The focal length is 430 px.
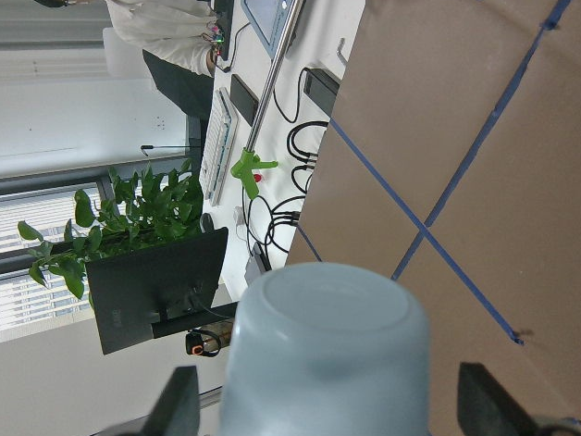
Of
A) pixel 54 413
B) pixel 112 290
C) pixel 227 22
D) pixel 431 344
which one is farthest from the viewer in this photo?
pixel 54 413

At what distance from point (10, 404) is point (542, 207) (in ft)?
8.39

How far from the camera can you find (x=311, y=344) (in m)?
0.13

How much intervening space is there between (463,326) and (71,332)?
2.47 meters

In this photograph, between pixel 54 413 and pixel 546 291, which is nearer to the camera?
pixel 546 291

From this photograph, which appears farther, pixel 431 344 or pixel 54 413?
pixel 54 413

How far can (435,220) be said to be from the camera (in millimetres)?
511

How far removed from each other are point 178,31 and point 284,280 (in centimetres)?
154.6

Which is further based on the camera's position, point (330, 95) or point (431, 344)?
point (330, 95)

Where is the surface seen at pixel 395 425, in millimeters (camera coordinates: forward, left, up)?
(137, -33, -66)

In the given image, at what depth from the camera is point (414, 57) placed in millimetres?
489

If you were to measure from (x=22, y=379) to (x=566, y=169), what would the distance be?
2.62 m

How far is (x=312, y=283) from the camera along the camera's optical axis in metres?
0.13

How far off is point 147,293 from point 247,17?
2.259 feet

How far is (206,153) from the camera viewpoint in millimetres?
1424

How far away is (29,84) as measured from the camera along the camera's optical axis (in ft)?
10.19

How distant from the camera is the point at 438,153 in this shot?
1.597 ft

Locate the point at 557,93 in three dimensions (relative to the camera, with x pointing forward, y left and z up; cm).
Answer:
(35.9, -22.4, 10.4)

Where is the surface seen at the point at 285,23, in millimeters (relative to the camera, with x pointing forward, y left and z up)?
(774, 9, 349)

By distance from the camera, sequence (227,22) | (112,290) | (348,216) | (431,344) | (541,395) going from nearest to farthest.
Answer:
1. (541,395)
2. (431,344)
3. (348,216)
4. (112,290)
5. (227,22)

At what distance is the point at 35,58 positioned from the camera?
3.01 metres

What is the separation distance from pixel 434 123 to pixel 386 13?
14.8 centimetres

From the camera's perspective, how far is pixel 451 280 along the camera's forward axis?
50.6cm
